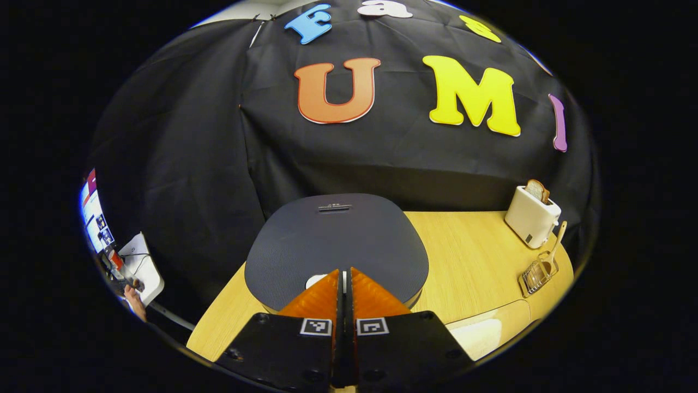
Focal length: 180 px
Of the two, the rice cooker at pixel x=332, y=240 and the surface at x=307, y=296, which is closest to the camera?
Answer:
The surface at x=307, y=296 is closer to the camera.
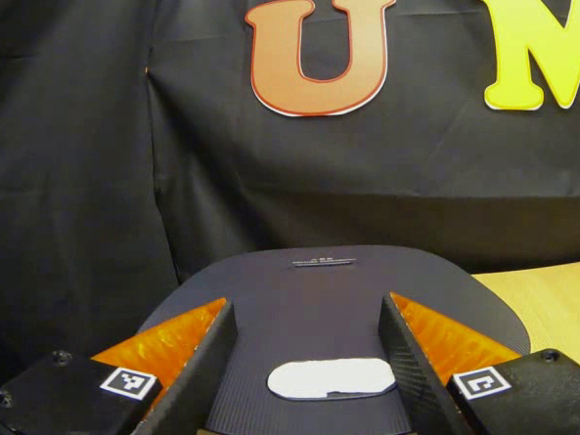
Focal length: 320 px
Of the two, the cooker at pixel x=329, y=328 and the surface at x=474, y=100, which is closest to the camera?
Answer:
The cooker at pixel x=329, y=328 is closer to the camera.
